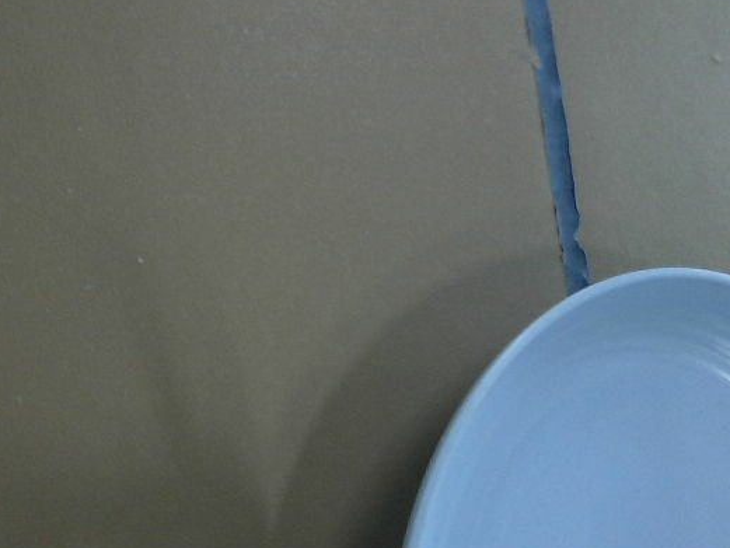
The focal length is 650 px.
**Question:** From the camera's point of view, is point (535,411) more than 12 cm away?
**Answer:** Yes

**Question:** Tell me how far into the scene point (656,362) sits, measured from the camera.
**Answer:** 20.3 cm

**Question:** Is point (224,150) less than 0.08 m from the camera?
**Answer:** No

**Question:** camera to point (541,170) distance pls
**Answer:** 21.1 cm

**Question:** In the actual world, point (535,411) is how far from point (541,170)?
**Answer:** 7.7 cm

